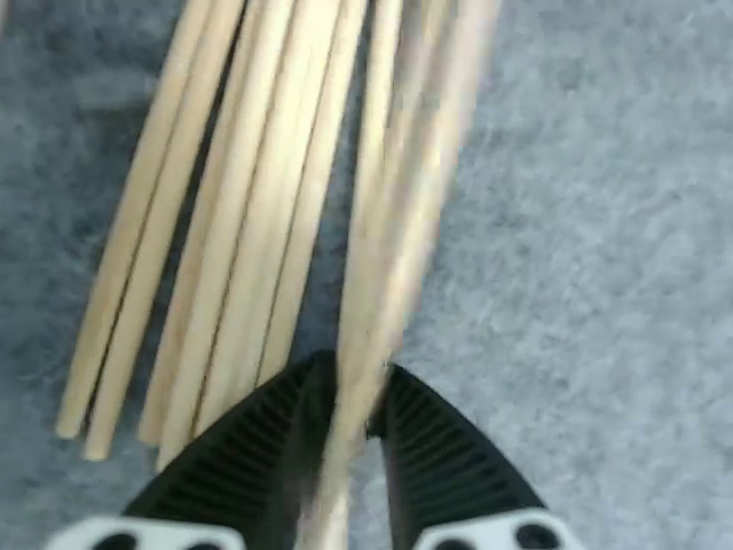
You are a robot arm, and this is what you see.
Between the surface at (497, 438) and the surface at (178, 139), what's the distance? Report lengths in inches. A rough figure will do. 4 inches
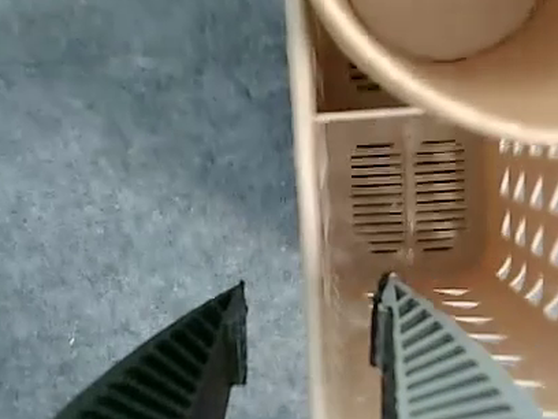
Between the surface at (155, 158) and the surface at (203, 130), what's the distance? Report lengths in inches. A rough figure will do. 1 inch
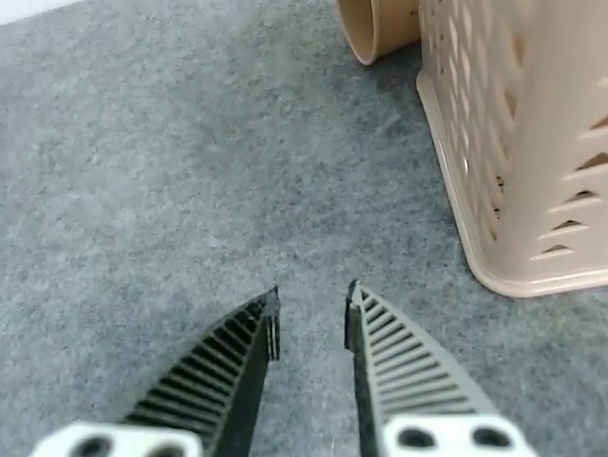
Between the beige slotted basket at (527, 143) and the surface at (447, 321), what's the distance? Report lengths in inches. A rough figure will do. 4 inches
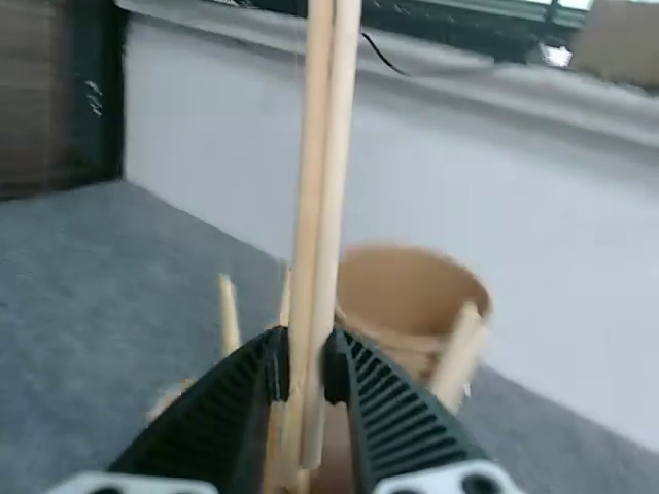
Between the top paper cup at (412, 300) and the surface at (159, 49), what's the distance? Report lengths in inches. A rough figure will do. 19 inches
